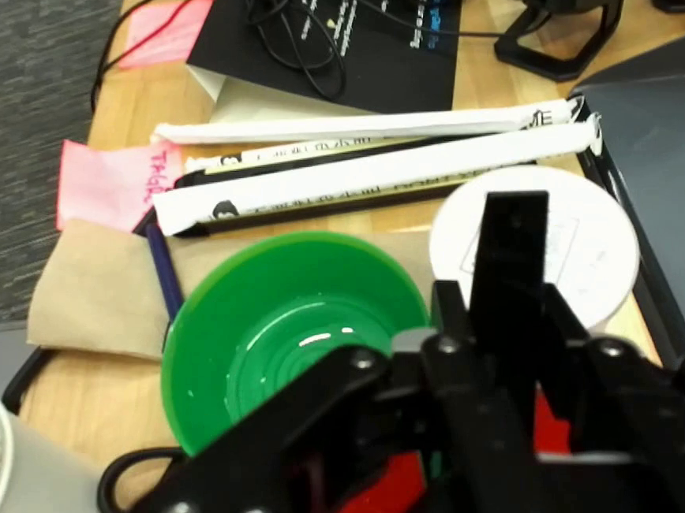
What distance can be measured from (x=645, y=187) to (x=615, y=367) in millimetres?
237

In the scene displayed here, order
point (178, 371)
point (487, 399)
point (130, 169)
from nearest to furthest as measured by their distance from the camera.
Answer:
point (487, 399) → point (178, 371) → point (130, 169)

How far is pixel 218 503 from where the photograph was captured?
8.3cm

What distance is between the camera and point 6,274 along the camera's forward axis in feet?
5.359

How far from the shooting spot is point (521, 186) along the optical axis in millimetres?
232

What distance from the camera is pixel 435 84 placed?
38.9 cm

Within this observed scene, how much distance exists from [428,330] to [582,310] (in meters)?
0.084

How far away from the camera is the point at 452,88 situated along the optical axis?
38.9 centimetres

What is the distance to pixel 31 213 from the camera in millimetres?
1732

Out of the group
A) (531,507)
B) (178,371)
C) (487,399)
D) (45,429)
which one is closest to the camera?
(531,507)

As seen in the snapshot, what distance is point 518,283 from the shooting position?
5.89 inches

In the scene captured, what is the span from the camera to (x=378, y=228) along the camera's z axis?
34.3 cm

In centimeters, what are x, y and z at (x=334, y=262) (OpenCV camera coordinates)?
(-0.4, 0.3, 28.9)

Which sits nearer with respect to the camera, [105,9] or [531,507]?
[531,507]

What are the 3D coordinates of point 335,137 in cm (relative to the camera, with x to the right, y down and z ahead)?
(-0.4, -7.4, 36.1)

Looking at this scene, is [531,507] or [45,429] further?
[45,429]

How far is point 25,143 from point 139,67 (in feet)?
5.437

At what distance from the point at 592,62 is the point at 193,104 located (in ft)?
0.923

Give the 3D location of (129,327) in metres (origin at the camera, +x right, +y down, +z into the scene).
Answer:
(-0.115, 0.039, 0.327)

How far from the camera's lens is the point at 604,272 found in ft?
0.679

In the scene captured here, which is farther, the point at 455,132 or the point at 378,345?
the point at 455,132

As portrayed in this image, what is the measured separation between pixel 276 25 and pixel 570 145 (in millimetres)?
210

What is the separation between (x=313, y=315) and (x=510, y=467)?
0.228 m
